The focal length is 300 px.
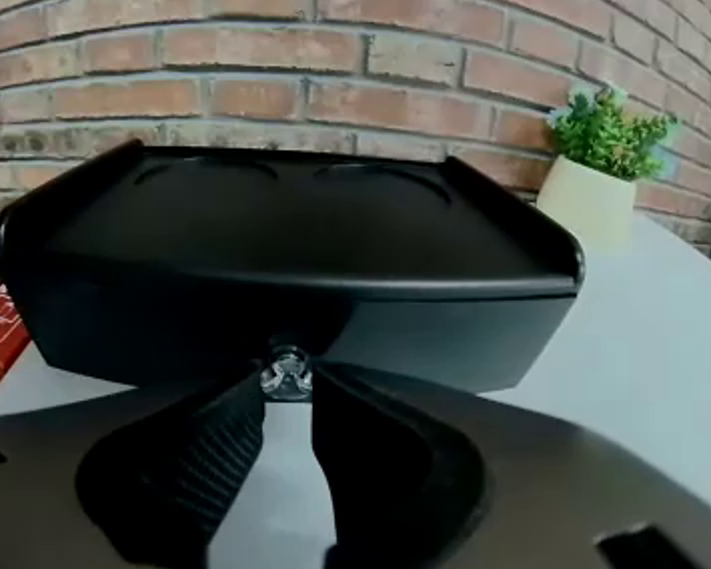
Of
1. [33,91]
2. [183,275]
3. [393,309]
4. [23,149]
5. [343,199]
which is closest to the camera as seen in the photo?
[183,275]

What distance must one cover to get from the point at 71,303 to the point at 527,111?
1.675 feet

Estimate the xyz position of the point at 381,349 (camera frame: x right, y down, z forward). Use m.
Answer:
(0.011, 0.028, 0.136)

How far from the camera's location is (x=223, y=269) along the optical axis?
10.5cm

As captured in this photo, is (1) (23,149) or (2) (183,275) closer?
(2) (183,275)

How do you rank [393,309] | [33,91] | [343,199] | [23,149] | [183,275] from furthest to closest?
[23,149] > [33,91] > [343,199] > [393,309] > [183,275]

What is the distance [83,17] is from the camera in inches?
7.22

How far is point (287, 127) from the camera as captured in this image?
0.331 m

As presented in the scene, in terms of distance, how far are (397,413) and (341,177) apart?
5.30 inches

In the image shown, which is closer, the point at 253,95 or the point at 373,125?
the point at 253,95

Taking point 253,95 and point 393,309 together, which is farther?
point 253,95

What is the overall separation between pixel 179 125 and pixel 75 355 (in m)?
0.320

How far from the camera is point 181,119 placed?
0.982ft

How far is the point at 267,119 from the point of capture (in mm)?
320

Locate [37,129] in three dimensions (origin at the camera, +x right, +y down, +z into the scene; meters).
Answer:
(-0.469, -0.209, 0.254)

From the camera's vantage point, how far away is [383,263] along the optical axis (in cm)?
12.4

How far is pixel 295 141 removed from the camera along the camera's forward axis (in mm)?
344

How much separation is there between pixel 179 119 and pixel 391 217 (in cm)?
32.9

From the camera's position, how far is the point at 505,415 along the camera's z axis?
7.7cm

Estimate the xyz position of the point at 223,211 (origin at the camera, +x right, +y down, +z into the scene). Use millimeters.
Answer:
(-60, -32, 126)

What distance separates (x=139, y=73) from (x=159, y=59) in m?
0.035

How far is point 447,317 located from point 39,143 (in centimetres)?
56.9

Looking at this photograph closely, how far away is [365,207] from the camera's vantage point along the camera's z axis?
0.148 meters
